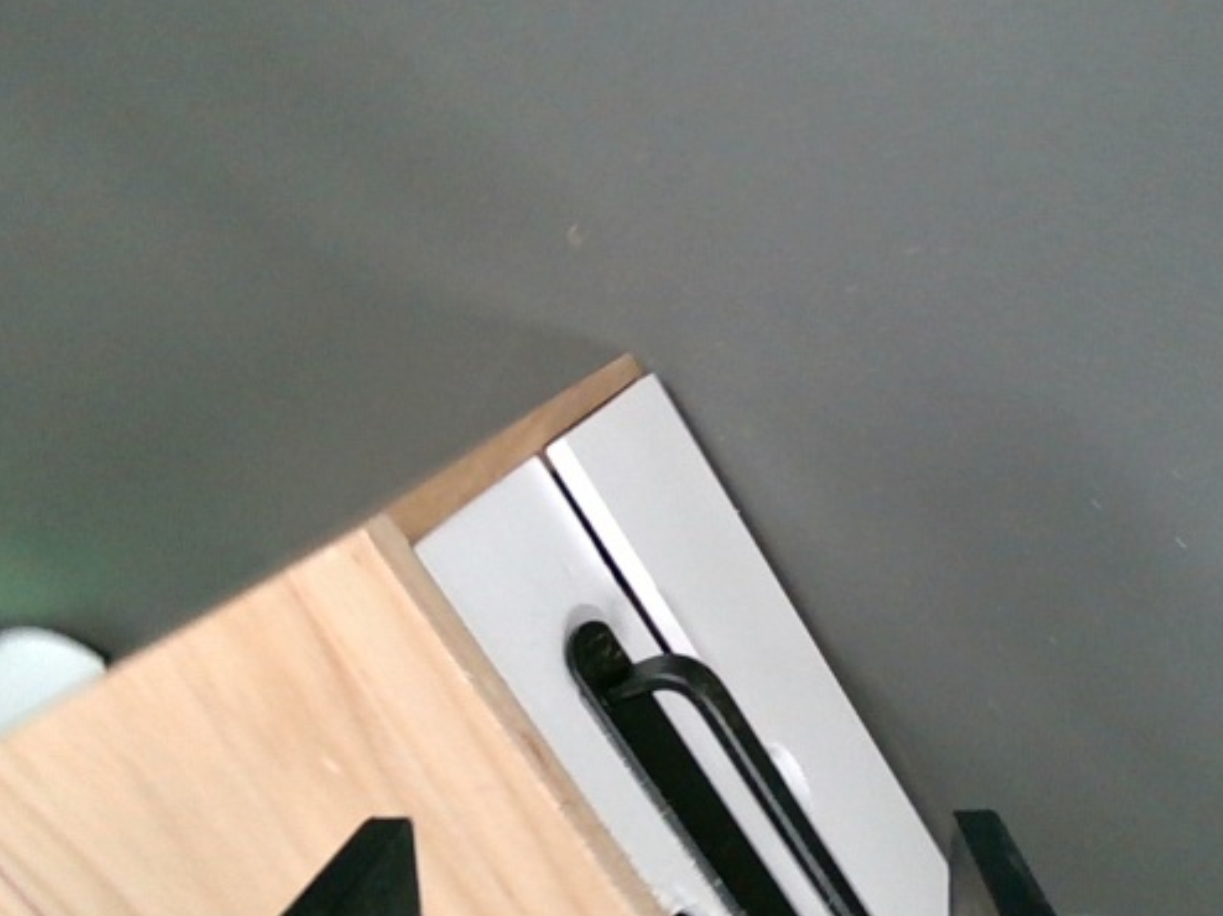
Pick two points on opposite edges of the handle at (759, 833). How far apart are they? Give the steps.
Actual size ~ 3.6 cm
Opposite edges: (711, 868), (798, 807)
Apparent size = sqrt((798 - 711)**2 + (868 - 807)**2) = 106 px
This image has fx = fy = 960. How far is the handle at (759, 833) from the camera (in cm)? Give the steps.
Depth = focal length * actual size / apparent size = 960 * 3.6 / 106 = 32.6 cm
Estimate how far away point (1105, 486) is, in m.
0.41
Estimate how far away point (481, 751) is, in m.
0.27
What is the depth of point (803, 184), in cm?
39.3
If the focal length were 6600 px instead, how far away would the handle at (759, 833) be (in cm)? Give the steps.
Depth = focal length * actual size / apparent size = 6600 * 3.6 / 106 = 224.2 cm
